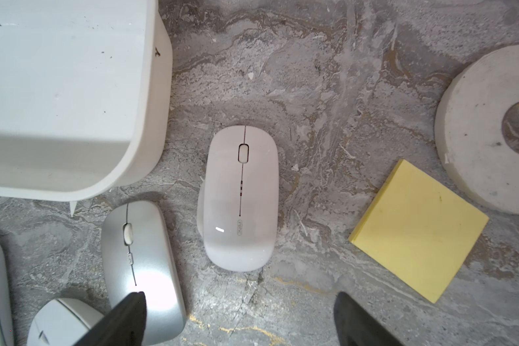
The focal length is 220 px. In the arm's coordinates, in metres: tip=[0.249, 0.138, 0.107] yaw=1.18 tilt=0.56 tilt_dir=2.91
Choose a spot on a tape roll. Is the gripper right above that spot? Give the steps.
Tape roll: at (475, 138)
Where the gripper would land: (250, 258)
Gap right in the picture ≈ 0.175 m
Gap up in the picture ≈ 0.087 m
Picture right, in the arm's axes = (cos(yaw), sin(yaw)) = (cos(1.18), sin(1.18)) = (0.381, 0.925)
Picture up, in the arm's axes = (-sin(yaw), cos(yaw)) = (-0.925, 0.381)
Move = gap right × picture right + gap up × picture up = 0.175 × (0.381, 0.925) + 0.087 × (-0.925, 0.381) = (-0.014, 0.195) m
Goal = tip + move = (0.249, 0.138) + (-0.014, 0.195) = (0.235, 0.333) m
Length of the move = √((-0.014)² + 0.195²) = 0.196 m
Lined up (within 0.02 m)? 0.196 ≥ 0.02, so no
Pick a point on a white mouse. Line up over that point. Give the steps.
White mouse: at (238, 200)
Where the gripper would land: (250, 258)
Gap right in the picture ≈ -0.009 m
Gap up in the picture ≈ 0.041 m
Picture right, in the arm's axes = (cos(yaw), sin(yaw)) = (cos(1.18), sin(1.18)) = (0.381, 0.925)
Picture up, in the arm's axes = (-sin(yaw), cos(yaw)) = (-0.925, 0.381)
Move = gap right × picture right + gap up × picture up = -0.009 × (0.381, 0.925) + 0.041 × (-0.925, 0.381) = (-0.041, 0.007) m
Goal = tip + move = (0.249, 0.138) + (-0.041, 0.007) = (0.208, 0.145) m
Length of the move = √((-0.041)² + 0.007²) = 0.042 m
Lined up before moving (within 0.02 m)? 0.042 ≥ 0.02, so no
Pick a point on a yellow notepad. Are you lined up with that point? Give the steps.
Yellow notepad: at (418, 230)
Where the gripper would land: (250, 258)
Gap right in the picture ≈ 0.131 m
Gap up in the picture ≈ 0.020 m
Picture right, in the arm's axes = (cos(yaw), sin(yaw)) = (cos(1.18), sin(1.18)) = (0.381, 0.925)
Picture up, in the arm's axes = (-sin(yaw), cos(yaw)) = (-0.925, 0.381)
Move = gap right × picture right + gap up × picture up = 0.131 × (0.381, 0.925) + 0.020 × (-0.925, 0.381) = (0.031, 0.129) m
Goal = tip + move = (0.249, 0.138) + (0.031, 0.129) = (0.280, 0.267) m
Length of the move = √(0.031² + 0.129²) = 0.133 m
Lined up (within 0.02 m)? 0.133 ≥ 0.02, so no
